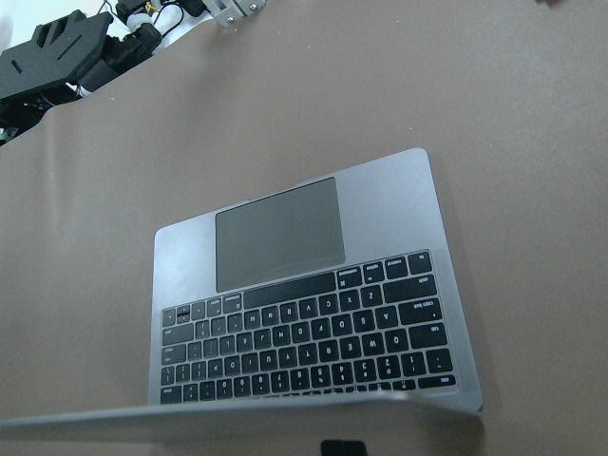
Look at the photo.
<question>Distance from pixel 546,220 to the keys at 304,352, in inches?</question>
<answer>8.4 in</answer>
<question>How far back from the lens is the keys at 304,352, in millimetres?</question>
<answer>366 mm</answer>
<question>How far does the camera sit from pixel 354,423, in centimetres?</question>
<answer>32.9 cm</answer>
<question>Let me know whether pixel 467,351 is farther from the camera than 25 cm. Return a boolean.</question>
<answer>true</answer>
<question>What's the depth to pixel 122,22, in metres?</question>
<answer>0.744 m</answer>
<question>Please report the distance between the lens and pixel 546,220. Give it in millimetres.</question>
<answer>323 mm</answer>
